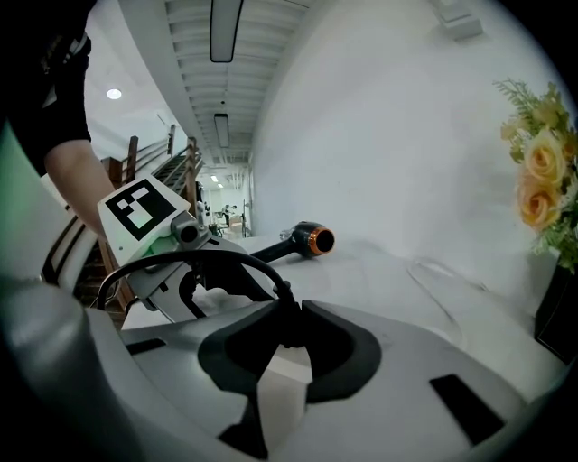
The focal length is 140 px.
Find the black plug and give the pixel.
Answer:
(287, 317)

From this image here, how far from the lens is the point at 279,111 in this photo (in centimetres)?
107.3

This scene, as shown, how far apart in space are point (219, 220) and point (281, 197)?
340.4 cm

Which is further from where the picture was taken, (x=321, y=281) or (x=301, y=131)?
(x=301, y=131)

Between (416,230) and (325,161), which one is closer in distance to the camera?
(416,230)

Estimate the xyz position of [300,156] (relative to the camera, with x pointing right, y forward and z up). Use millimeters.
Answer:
(62, 804, 486)

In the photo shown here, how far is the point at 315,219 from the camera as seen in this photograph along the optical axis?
72.4 centimetres

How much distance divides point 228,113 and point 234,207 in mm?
2627

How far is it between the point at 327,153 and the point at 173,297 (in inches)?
26.77

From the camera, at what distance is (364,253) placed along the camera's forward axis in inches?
14.29

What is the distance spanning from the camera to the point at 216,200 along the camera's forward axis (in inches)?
151.95

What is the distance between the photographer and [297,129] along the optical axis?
796mm

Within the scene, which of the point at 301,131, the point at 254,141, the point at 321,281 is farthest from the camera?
the point at 254,141

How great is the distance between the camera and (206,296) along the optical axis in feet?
0.663

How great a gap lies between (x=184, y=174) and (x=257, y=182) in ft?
4.611

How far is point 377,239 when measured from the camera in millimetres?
383

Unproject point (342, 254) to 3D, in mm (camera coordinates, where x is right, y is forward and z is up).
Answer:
(148, 372, -61)

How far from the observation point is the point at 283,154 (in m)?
1.088
